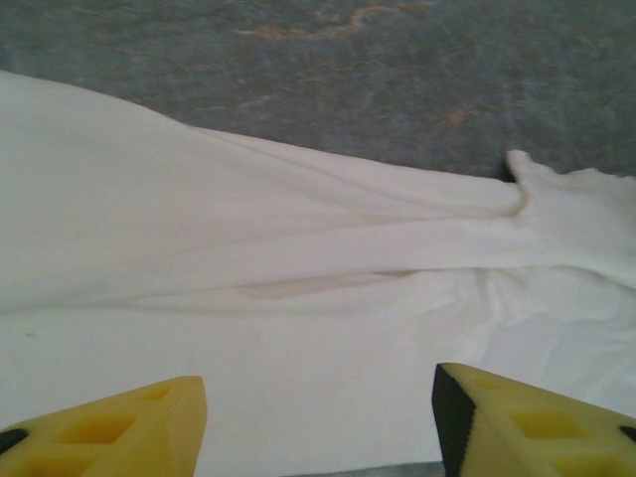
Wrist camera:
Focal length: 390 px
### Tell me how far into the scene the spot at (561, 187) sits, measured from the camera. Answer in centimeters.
33.6 cm

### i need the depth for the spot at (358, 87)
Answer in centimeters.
29.4 cm

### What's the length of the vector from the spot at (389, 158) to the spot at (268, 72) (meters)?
0.106 m

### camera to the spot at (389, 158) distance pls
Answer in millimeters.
294 mm

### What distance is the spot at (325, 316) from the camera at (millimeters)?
249 mm

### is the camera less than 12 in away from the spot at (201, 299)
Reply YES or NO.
YES

